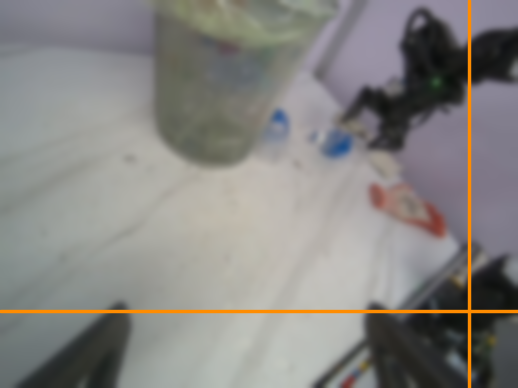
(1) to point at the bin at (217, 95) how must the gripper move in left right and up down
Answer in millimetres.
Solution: 40 to the left, then 45 up
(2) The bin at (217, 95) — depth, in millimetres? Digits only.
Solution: 332
